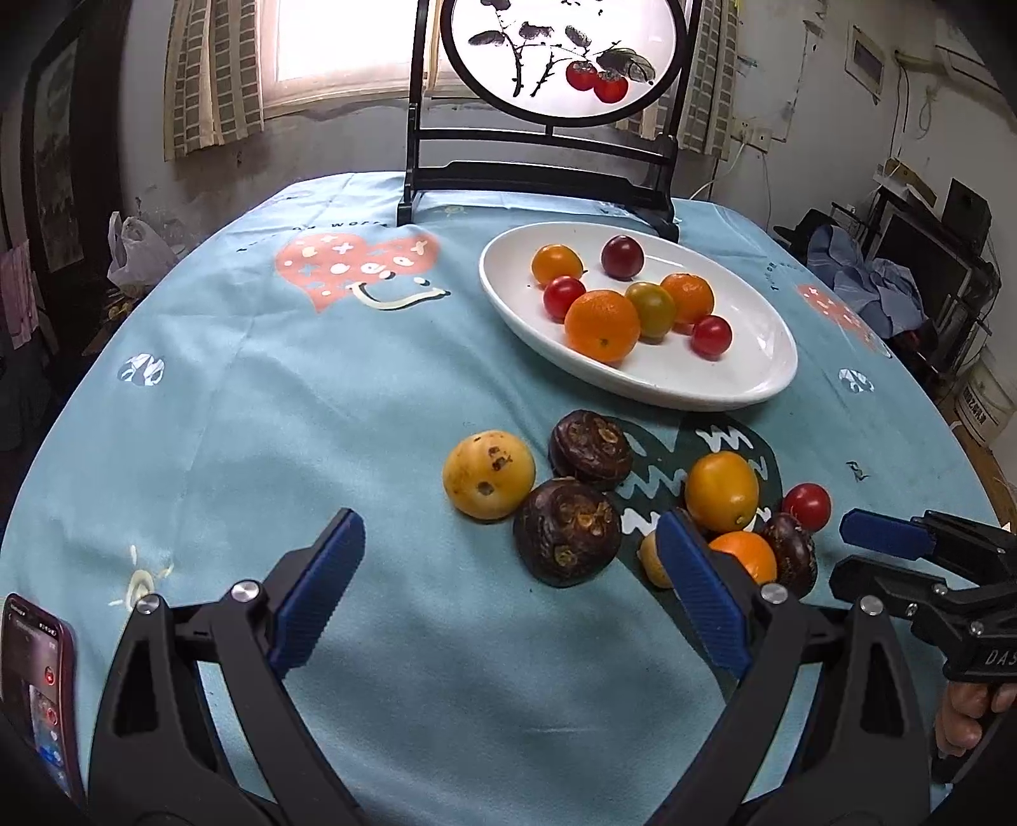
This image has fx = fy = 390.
Depth to the white oval plate, please. In m, please. Digits only.
=> 0.194
i need the depth for the red cherry tomato near [806, 507]
In m, please. Digits only.
=> 0.158
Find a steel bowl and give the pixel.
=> Not in this picture
Locate a yellow tomato and estimate the distance from the camera (m).
=> [722, 491], 0.152 metres
